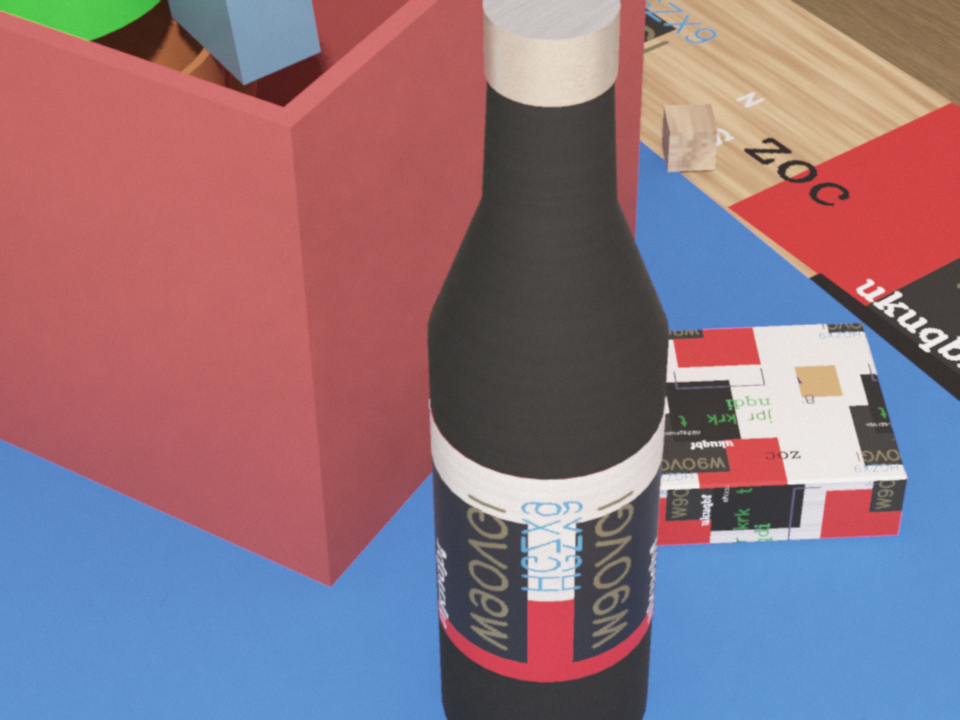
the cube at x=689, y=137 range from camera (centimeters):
79.0
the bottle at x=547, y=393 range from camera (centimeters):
49.2
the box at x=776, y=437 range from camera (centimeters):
64.9
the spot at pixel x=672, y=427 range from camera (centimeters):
65.3
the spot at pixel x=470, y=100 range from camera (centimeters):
61.1
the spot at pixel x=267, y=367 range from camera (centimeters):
59.1
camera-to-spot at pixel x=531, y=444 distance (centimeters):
50.2
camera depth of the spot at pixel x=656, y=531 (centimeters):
55.2
